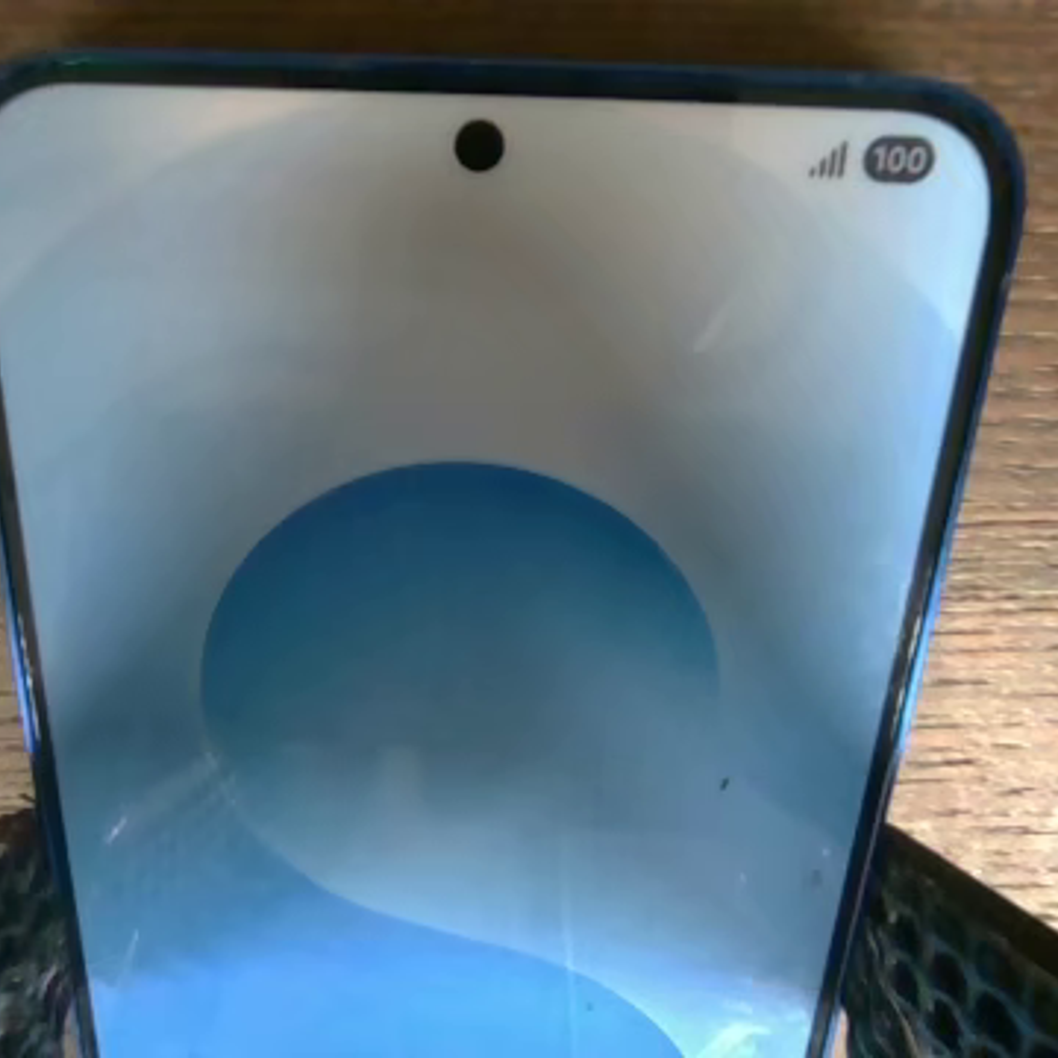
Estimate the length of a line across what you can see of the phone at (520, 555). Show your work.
True span ~ 7.3 cm
Endpoints: (1, 555), (944, 555)
Span in pixels = 944 - 1 = 943 px
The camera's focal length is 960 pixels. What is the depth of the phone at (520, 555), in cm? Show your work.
Distance from the camera = focal length * true span / span in pixels = 960 * 7.3 / 943 = 7.4 cm
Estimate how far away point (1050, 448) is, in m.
0.083
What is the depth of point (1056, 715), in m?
0.092
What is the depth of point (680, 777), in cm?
8.0
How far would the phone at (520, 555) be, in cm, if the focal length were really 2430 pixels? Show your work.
Distance from the camera = focal length * true span / span in pixels = 2430 * 7.3 / 943 = 18.8 cm
